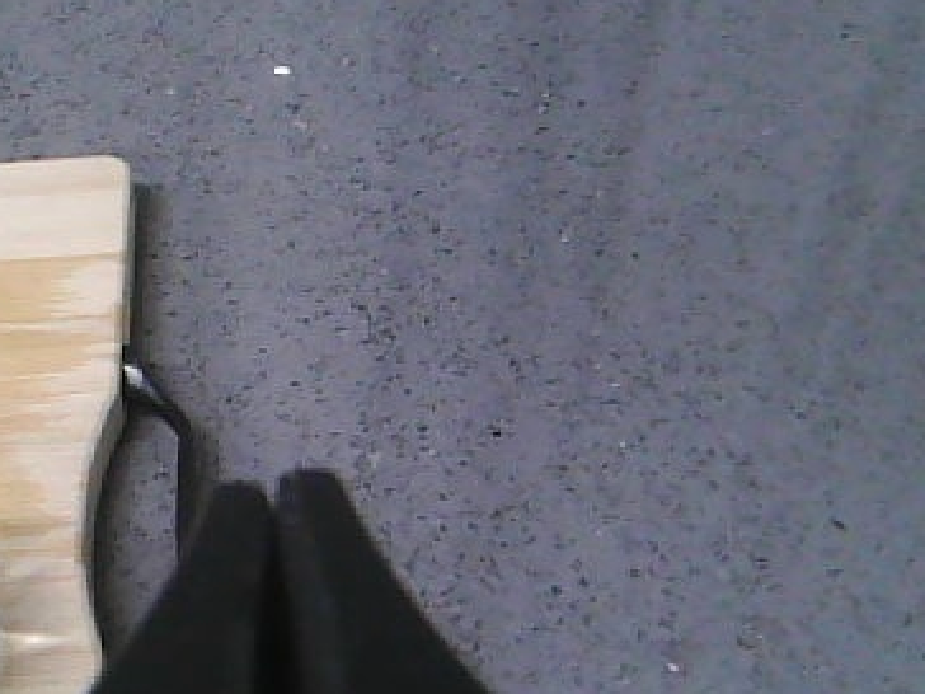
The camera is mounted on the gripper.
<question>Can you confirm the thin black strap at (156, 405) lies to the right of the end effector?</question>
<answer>No</answer>
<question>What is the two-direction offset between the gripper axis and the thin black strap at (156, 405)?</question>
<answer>Left by 3.4 centimeters / down by 9.8 centimeters</answer>
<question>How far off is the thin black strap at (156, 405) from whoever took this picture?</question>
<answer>34.9 centimeters</answer>
